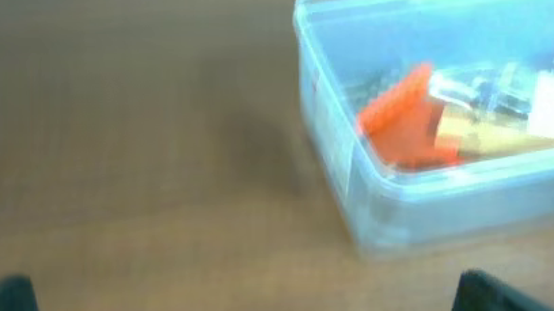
Query: is the surface at (x=355, y=7) further away than 20 cm from cam
Result: yep
Query: Of the two, the surface at (x=370, y=82) and the surface at (x=371, y=136), which is closest to the camera?
Result: the surface at (x=371, y=136)
Query: Estimate how far the surface at (x=371, y=136) lies from the surface at (x=397, y=158) in the physical scene. In centimetres, please.
Result: around 3.0 cm
Query: The surface at (x=370, y=82) is how far from the surface at (x=547, y=107) in centimetres?
Result: around 14.2 cm
